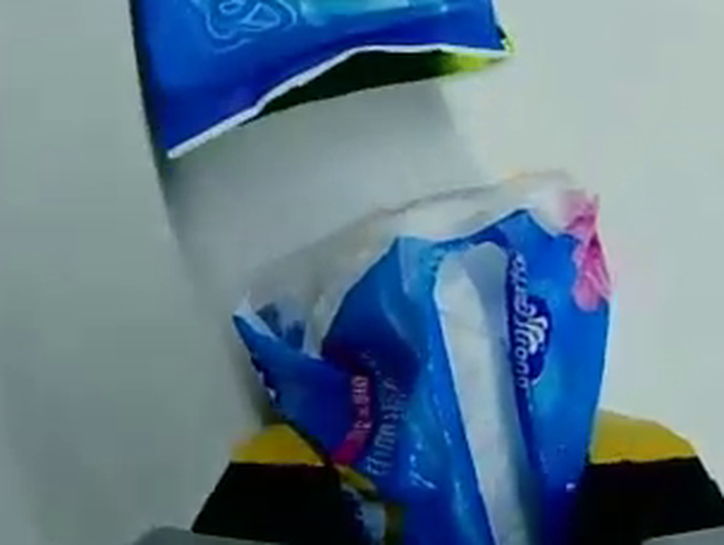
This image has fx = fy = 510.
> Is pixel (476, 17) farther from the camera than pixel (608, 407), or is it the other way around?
Pixel (608, 407).
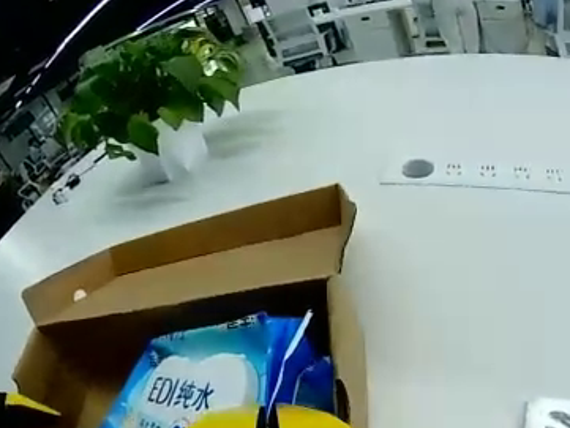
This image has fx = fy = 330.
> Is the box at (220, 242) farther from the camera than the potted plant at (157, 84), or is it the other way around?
The potted plant.
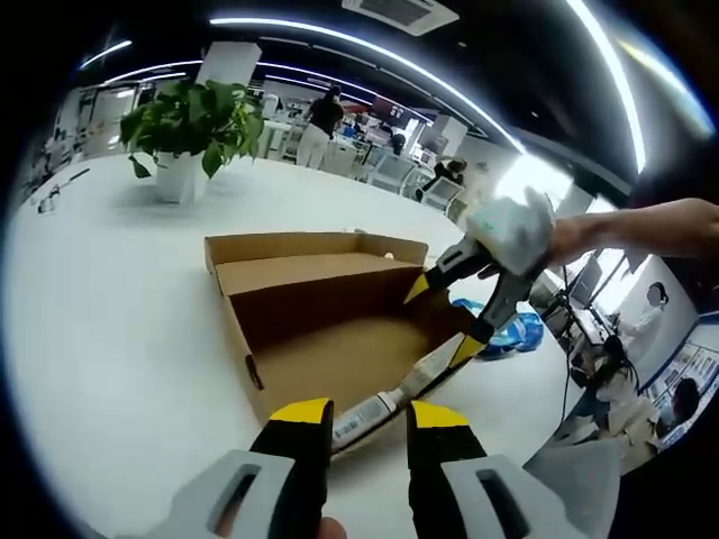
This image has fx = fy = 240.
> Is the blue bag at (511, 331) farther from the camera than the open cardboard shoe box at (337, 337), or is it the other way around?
The blue bag.
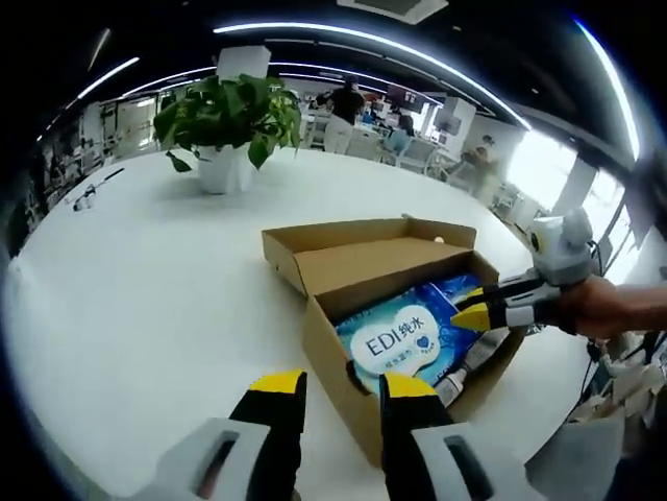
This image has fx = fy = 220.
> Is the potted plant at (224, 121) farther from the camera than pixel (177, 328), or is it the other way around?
The potted plant at (224, 121).
